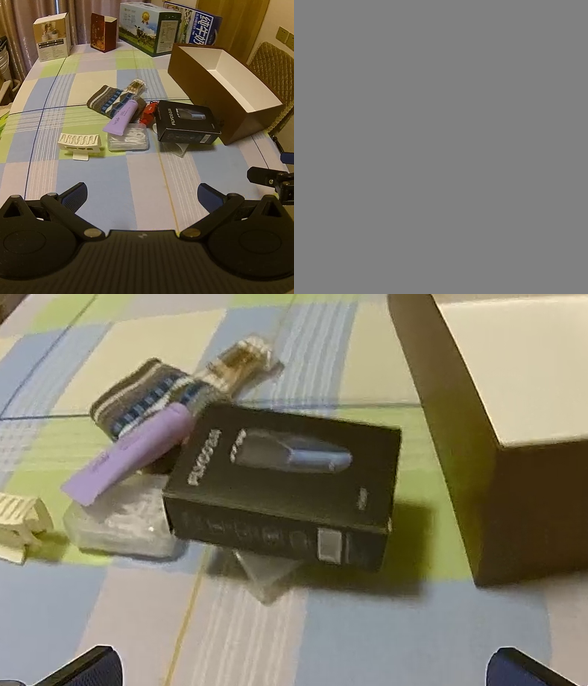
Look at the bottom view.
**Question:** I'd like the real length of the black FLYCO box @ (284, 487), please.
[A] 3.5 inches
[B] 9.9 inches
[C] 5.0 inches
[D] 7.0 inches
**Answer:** C

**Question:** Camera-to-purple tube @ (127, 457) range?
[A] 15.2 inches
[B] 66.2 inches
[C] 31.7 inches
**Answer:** A

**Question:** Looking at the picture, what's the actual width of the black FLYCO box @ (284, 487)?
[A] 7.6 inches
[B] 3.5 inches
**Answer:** B

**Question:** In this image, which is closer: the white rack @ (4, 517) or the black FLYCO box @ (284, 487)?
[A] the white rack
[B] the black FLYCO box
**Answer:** B

